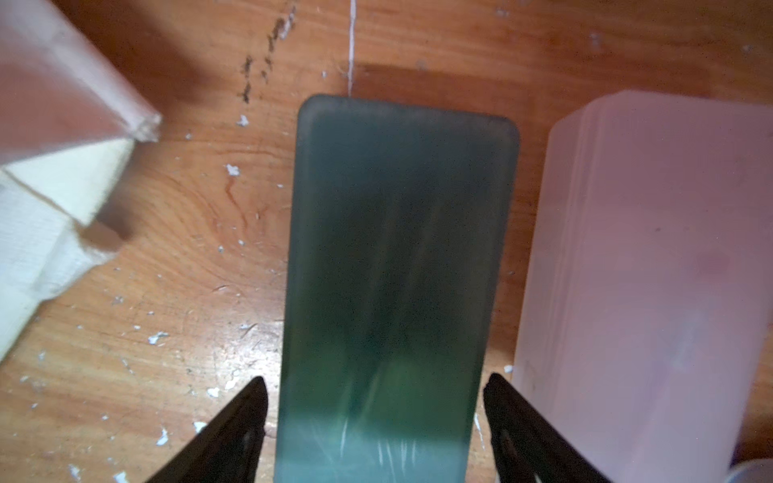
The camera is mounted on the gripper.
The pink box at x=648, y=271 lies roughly 0.11 m from the fingertips.
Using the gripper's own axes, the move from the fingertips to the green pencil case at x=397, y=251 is 0.01 m to the right, 0.05 m up and 0.01 m forward.
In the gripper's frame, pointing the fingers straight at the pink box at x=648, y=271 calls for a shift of 0.11 m to the right and 0.03 m up.
